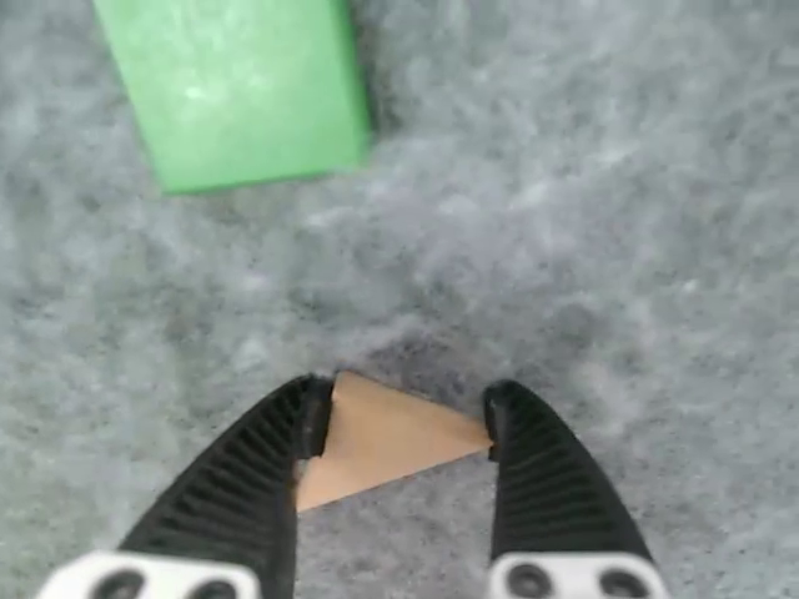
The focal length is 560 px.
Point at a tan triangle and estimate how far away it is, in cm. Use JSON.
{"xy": [382, 439], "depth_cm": 11.2}
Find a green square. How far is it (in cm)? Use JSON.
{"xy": [232, 85], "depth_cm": 8.5}
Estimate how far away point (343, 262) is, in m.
0.107
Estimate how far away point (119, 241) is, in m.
0.104
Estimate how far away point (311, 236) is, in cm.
10.5
